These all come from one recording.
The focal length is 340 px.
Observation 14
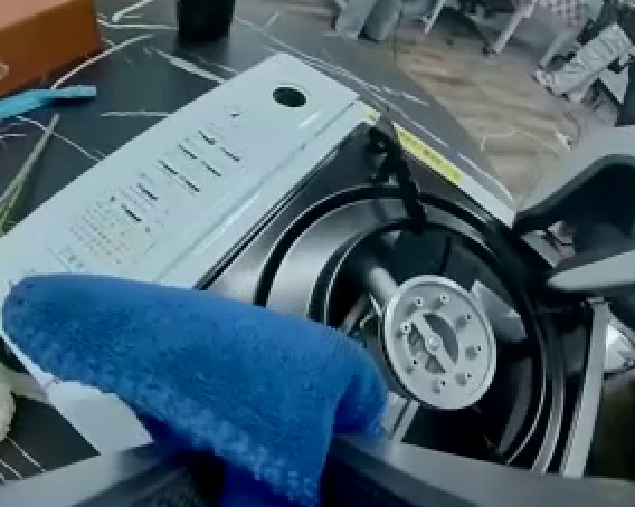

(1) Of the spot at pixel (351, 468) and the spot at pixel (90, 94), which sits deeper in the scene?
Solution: the spot at pixel (90, 94)
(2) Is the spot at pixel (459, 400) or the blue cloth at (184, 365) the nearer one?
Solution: the blue cloth at (184, 365)
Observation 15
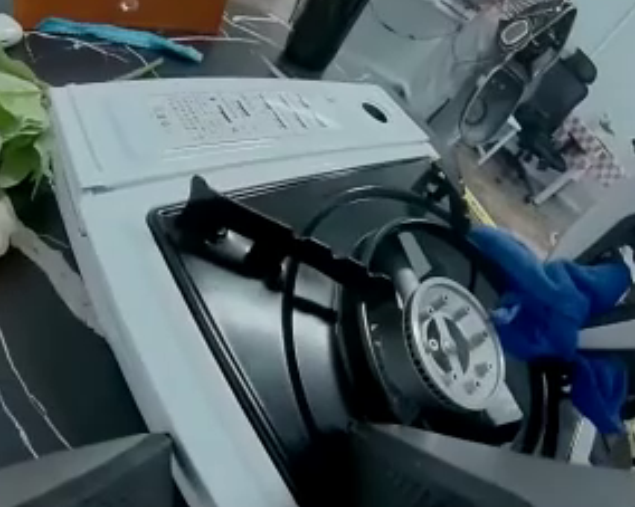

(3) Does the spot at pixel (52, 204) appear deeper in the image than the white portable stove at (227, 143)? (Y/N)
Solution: Y
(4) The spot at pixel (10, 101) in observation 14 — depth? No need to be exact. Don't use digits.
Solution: nine inches
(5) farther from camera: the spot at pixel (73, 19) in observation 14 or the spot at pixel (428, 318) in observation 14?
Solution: the spot at pixel (73, 19) in observation 14
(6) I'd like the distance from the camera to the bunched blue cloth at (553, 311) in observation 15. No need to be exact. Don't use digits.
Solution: six inches
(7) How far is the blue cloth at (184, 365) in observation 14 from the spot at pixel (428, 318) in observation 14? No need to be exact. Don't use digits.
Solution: five inches
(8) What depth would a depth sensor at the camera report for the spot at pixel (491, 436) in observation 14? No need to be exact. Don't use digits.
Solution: six inches
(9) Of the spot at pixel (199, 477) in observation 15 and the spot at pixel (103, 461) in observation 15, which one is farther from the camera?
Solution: the spot at pixel (199, 477) in observation 15
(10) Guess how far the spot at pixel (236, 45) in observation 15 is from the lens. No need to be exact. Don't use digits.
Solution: fifteen inches
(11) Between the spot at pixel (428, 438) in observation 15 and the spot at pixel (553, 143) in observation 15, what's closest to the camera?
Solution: the spot at pixel (428, 438) in observation 15
